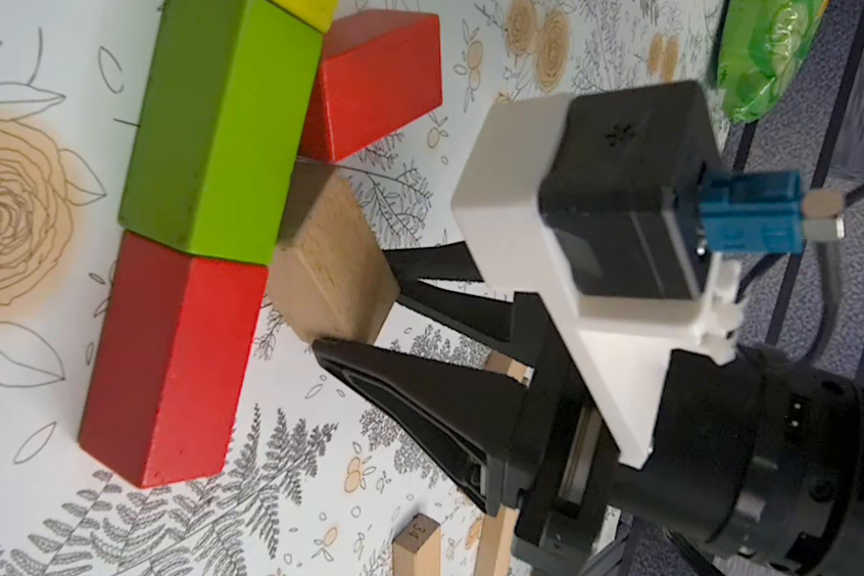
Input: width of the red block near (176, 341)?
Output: 38 mm.
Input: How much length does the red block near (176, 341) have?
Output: 57 mm.
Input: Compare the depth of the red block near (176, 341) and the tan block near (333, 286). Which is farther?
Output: The tan block.
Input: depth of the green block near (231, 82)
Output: 165 mm.
